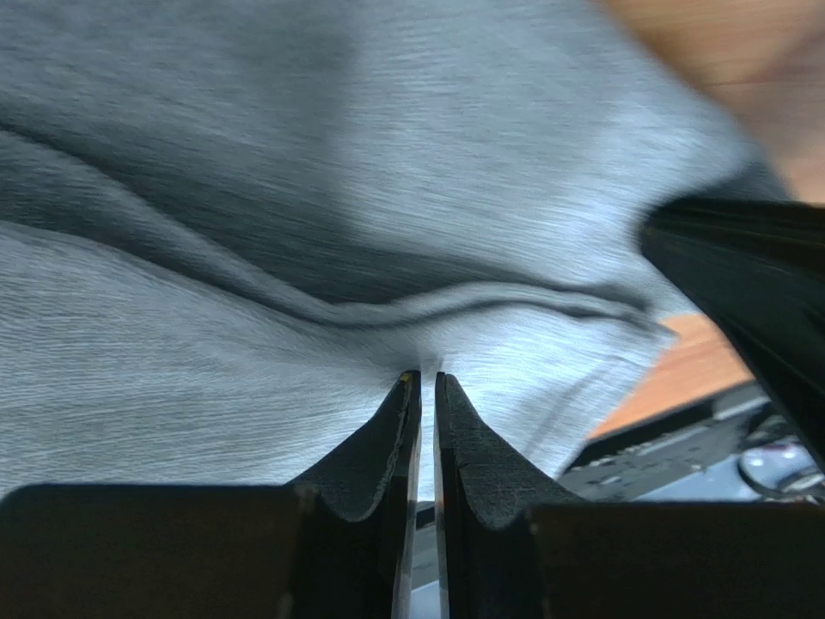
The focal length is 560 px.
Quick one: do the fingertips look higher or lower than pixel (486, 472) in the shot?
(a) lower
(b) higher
b
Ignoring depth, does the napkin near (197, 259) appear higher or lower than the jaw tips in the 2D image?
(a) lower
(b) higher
b
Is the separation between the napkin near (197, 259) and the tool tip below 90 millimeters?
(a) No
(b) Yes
b
